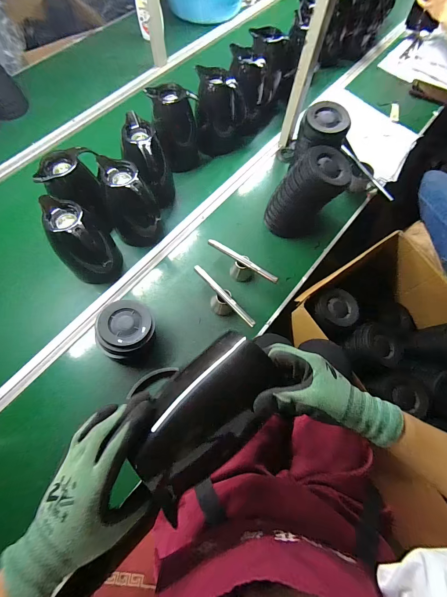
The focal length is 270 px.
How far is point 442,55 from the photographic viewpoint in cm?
114.1

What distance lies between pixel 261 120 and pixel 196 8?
63.6 centimetres

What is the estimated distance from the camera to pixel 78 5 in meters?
1.245

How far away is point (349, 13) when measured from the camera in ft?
3.169

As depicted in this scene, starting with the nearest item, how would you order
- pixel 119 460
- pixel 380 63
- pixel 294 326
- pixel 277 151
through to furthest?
pixel 119 460 < pixel 294 326 < pixel 277 151 < pixel 380 63

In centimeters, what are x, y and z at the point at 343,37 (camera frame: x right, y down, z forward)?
(44.7, -97.5, 101.8)

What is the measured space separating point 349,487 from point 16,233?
1.173 metres

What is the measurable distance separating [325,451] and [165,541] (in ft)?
1.072

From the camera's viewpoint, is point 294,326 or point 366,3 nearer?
point 294,326

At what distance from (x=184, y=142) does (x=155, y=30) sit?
479 mm

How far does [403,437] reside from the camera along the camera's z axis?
29.6 centimetres

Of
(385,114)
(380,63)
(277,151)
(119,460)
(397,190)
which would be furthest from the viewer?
(397,190)

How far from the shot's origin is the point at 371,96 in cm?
103.3

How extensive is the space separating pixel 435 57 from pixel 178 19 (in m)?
1.079

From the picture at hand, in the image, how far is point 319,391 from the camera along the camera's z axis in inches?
12.15

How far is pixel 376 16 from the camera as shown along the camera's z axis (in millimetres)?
1004

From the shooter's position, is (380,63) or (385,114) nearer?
(385,114)

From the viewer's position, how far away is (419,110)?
1.008 m

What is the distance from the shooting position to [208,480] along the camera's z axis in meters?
0.487

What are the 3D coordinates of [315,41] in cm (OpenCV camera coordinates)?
(21.5, -60.2, 63.7)

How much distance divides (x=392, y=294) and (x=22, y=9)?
2.059 metres

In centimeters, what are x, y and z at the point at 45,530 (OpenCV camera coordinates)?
(-17.0, 22.1, 26.0)

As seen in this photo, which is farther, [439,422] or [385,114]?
[385,114]
